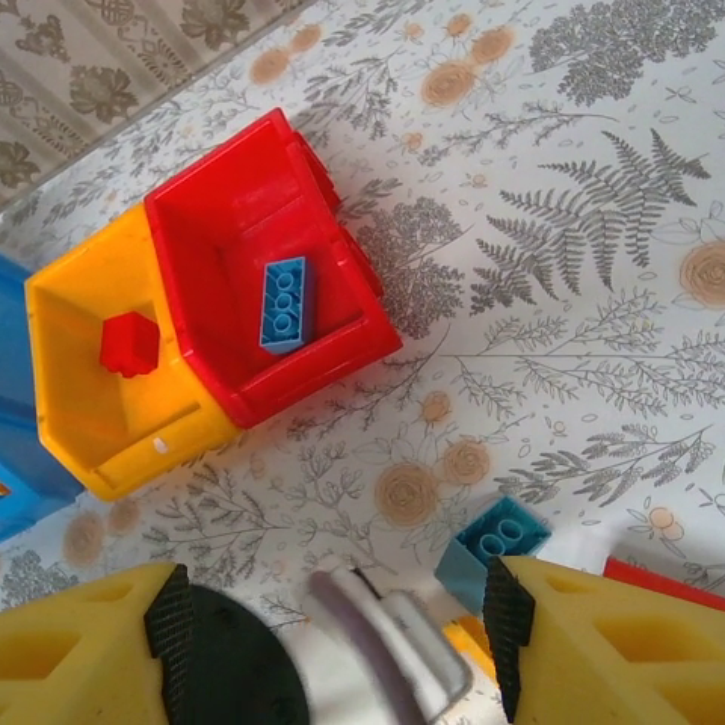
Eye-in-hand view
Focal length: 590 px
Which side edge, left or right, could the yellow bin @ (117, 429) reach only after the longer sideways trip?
Right.
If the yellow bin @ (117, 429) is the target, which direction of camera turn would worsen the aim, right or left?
Right.
